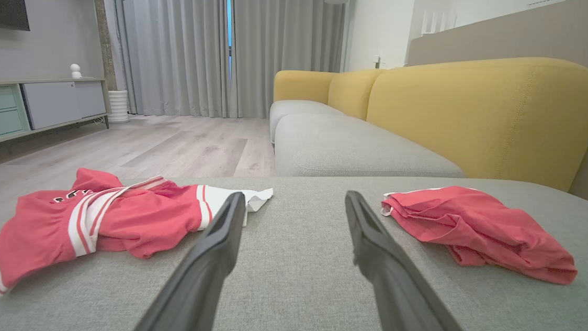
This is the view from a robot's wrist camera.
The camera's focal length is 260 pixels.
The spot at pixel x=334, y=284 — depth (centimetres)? 24.3
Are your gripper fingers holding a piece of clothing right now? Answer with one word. No
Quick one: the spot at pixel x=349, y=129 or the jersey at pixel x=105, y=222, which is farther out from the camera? spot at pixel x=349, y=129
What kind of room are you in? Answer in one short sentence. I am in what looks like a living room.
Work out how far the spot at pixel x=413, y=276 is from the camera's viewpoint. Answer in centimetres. 6.5
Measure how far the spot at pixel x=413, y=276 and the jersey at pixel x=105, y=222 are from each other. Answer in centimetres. 31.6
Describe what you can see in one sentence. Two dark gripper fingers point forward over a grey cushioned surface with a red and white garment on the left and a crumpled red cloth item on the right, with a yellow-backed sofa, a low cabinet and grey curtains beyond.
